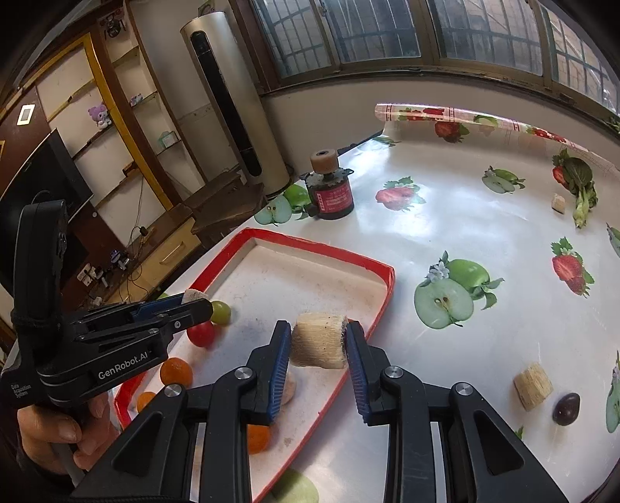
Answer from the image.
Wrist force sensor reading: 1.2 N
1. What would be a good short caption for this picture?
Gripper holding a pale chunk above a tray
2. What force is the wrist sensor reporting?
1.2 N
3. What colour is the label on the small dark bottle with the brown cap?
Red
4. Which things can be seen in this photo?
A tray of small round fruits, pale brown chunks, a dark bottle, a leafy green vegetable, a dark oval item, black grippers, a hand, shelves and windows are in view.
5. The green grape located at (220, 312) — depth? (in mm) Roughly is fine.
236 mm
